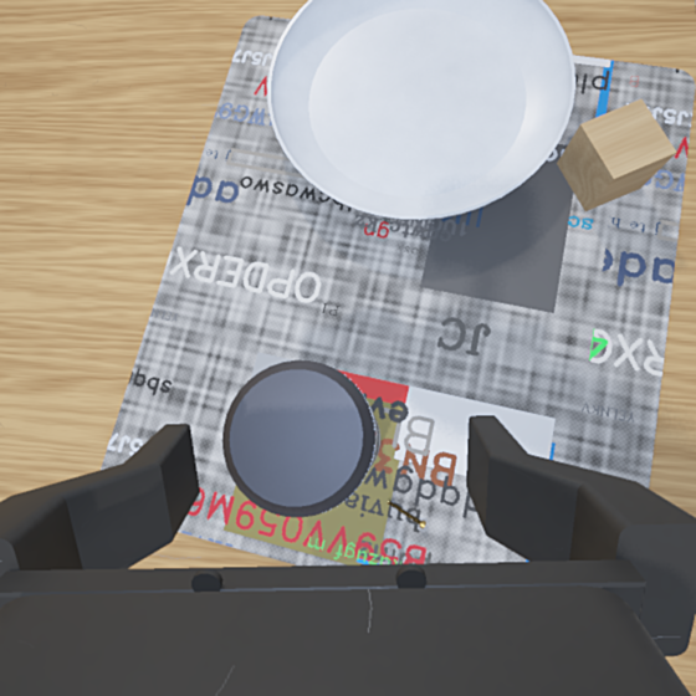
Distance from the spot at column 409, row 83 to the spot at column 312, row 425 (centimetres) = 27.6 centimetres
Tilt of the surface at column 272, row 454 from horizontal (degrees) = 0 degrees
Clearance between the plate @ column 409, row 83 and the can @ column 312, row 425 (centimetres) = 11.2 centimetres
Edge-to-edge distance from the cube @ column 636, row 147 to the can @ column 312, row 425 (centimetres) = 19.0 centimetres
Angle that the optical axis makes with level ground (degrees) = 78 degrees
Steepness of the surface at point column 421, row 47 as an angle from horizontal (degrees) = 0 degrees
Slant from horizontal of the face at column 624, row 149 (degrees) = 0 degrees
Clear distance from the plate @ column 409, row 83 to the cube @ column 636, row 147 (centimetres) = 0.6 centimetres
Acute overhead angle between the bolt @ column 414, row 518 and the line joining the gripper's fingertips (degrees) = 33 degrees
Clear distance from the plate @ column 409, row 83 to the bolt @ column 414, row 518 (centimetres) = 17.0 centimetres
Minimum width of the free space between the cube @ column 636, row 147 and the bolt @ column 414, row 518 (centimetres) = 22.1 centimetres
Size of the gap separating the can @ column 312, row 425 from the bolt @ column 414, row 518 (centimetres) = 2.1 centimetres
